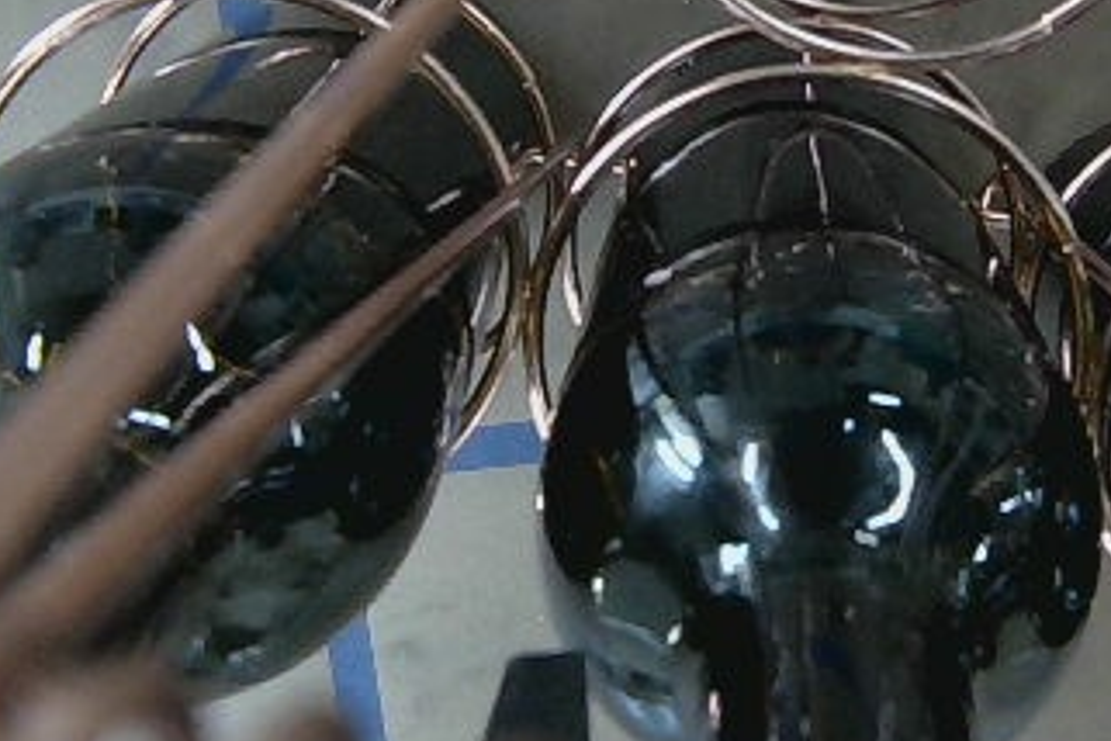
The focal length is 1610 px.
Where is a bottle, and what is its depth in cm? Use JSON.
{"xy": [825, 472], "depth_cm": 17.4}
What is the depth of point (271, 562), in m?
0.189
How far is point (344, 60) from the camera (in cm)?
24.3
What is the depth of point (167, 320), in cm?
18.0
